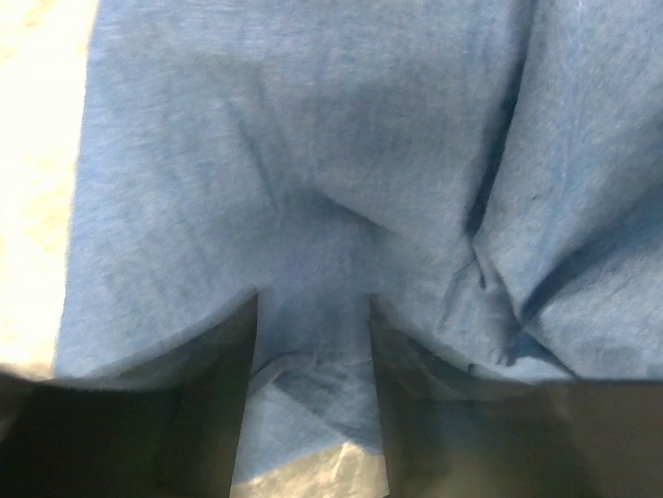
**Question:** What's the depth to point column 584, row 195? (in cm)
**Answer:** 14.0 cm

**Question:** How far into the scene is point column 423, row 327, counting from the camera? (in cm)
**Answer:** 18.2 cm

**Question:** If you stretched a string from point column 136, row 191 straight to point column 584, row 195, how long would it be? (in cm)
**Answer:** 16.0 cm

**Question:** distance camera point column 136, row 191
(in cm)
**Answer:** 14.7 cm

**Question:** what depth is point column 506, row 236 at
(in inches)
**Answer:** 5.5 in

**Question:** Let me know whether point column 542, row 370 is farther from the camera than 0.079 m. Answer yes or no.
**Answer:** yes

